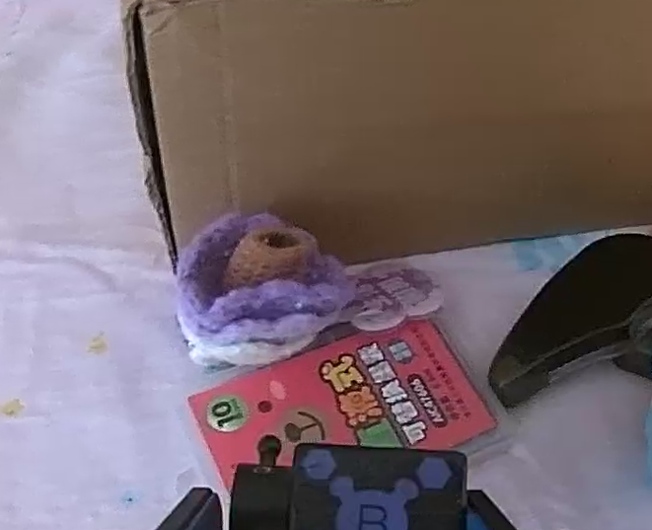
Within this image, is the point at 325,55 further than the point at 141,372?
No

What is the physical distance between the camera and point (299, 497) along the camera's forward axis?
0.13m

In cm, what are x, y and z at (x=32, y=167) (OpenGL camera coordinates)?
(-11.5, 4.0, -27.3)

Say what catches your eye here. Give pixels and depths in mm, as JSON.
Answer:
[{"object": "purple crocheted flower", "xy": [254, 279], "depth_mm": 190}, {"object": "black stapler", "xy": [585, 308], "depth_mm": 218}, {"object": "pink card pack", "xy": [357, 398], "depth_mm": 203}, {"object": "brown cardboard box", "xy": [505, 112], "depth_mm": 201}]

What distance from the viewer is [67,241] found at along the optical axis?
0.25 metres

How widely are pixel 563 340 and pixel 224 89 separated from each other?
0.396 feet

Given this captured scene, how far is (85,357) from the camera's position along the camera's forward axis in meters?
0.22

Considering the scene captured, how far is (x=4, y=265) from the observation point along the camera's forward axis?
0.24 m

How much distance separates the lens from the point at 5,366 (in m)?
0.21

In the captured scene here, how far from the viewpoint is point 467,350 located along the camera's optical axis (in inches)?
8.95

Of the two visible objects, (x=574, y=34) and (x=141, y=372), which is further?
(x=141, y=372)

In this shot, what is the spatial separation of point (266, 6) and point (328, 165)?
56 millimetres

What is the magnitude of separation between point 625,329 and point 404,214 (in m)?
0.08

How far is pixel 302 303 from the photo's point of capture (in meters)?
0.19

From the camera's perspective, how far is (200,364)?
22.0cm

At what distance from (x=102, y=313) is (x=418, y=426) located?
0.352 ft

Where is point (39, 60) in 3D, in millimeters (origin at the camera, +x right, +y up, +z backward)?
(-133, 97, -317)

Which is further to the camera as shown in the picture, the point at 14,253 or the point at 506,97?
the point at 14,253
